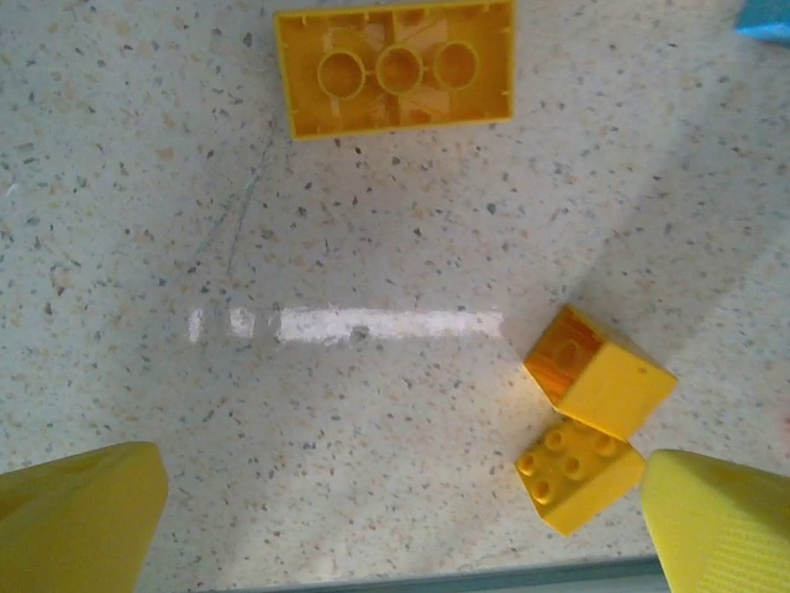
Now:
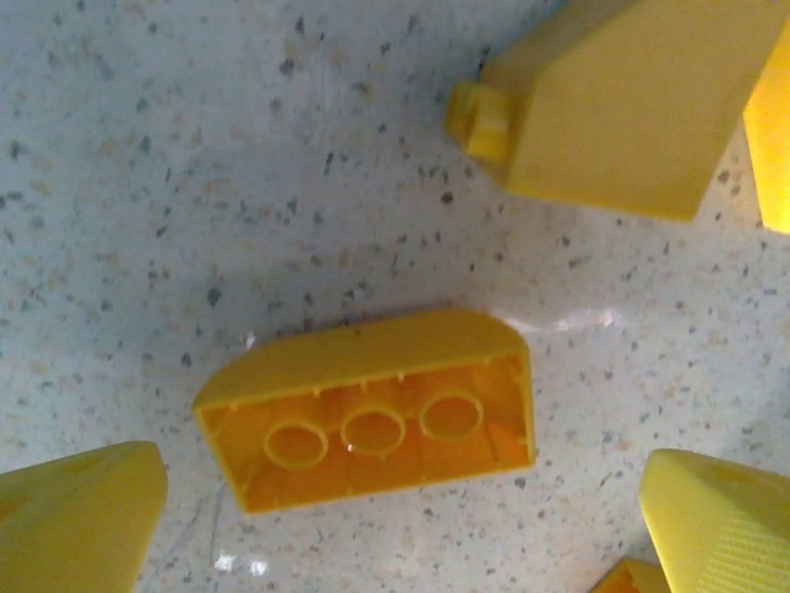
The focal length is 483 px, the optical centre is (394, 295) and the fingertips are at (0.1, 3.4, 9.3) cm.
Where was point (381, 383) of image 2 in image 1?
[411, 20]
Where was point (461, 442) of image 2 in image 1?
[460, 93]
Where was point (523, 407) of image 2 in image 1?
[507, 59]
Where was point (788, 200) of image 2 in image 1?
out of view
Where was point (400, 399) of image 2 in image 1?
[422, 42]
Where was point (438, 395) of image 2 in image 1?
[449, 42]
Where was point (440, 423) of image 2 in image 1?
[447, 73]
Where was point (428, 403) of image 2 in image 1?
[441, 48]
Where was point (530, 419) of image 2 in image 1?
[510, 73]
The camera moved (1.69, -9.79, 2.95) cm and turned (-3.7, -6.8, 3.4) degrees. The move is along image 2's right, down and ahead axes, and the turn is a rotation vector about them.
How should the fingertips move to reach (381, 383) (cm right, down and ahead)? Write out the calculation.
Match in image 1: (411, 20)
Lens distortion: small
Corrected for the turn = (411, 20) rotated by (3.7, 6.8, -3.4) degrees = (453, -28)
Parallax in y = -28 - 383 = -411 px
Pixels from centre = -28 - 295 = -323 px
Depth = (focal length * move down - pixels from centre * move ahead) / parallax = (483 * (-9.79) - (-323) * 2.95) / (-411) = (-4728.57 - (-952.85)) / (-411) = -3775.72 / (-411) = 9.2 cm
Right of the camera = (x - centre x) * depth / focal length = (381 - 394) * 9.2 / 483 = -0.2 cm
Down from the camera = (y - centre y) * depth / focal length = (383 - 295) * 9.2 / 483 = 1.7 cm
From the fingertips = (right, down, depth) - fingertips = (-0.2, 1.7, 9.2) - (0.1, 3.4, 9.3) = (-0.3, -1.7, -0.1) cm
Between the fingers? maybe
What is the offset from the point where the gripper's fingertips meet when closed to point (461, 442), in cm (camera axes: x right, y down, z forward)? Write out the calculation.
Match in image 1: (460, 93)
Lens distortion: small
Corrected for the turn = (460, 93) rotated by (3.7, 6.8, -3.4) degrees = (509, 45)
Parallax in y = 45 - 442 = -397 px
Pixels from centre = 45 - 295 = -250 px
Depth = (focal length * move down - pixels from centre * move ahead) / parallax = (483 * (-9.79) - (-250) * 2.95) / (-397) = (-4728.57 - (-737.5)) / (-397) = -3991.07 / (-397) = 10.1 cm
Right of the camera = (x - centre x) * depth / focal length = (461 - 394) * 10.1 / 483 = 1.4 cm
Down from the camera = (y - centre y) * depth / focal length = (442 - 295) * 10.1 / 483 = 3.1 cm
From the fingertips = (right, down, depth) - fingertips = (1.4, 3.1, 10.1) - (0.1, 3.4, 9.3) = (1.3, -0.3, 0.8) cm
Between the fingers? maybe
